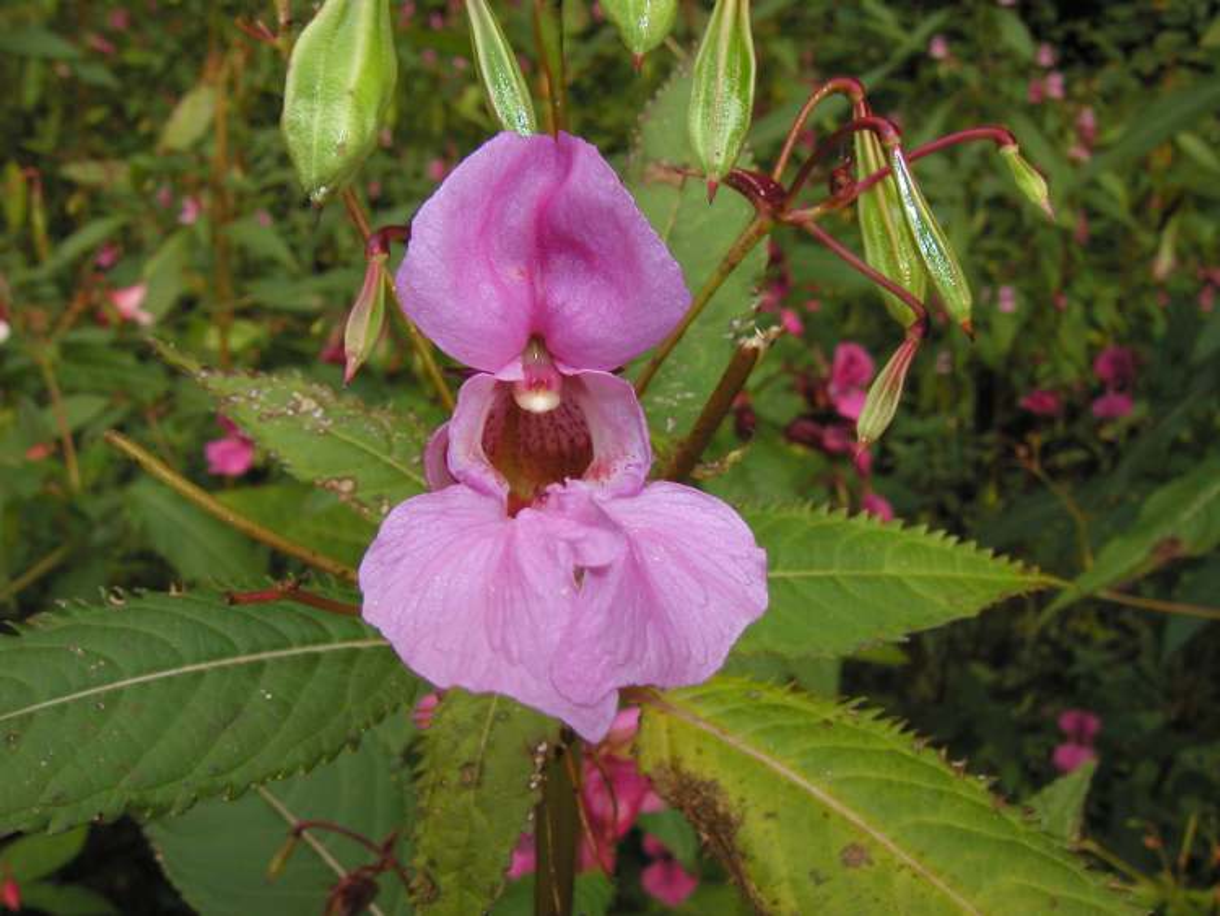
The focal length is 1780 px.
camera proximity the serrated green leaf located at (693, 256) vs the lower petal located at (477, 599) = the lower petal
